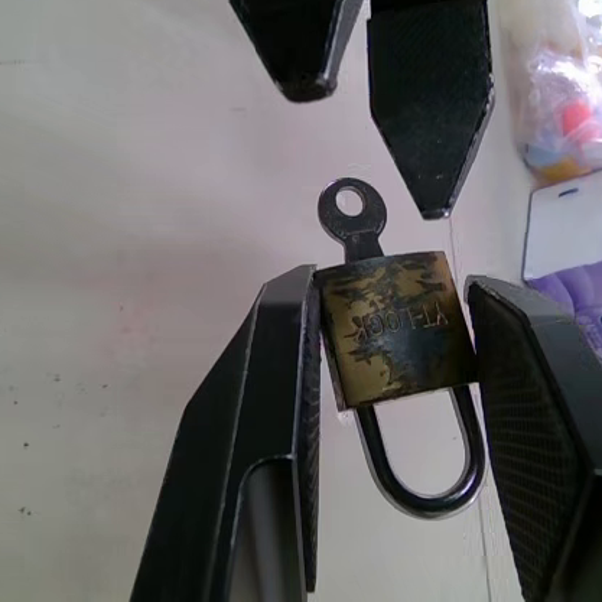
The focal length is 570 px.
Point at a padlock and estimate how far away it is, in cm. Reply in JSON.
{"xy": [393, 321], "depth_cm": 9.7}
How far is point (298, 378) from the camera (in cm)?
6.9
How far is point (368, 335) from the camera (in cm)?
9.7
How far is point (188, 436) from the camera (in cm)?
6.5
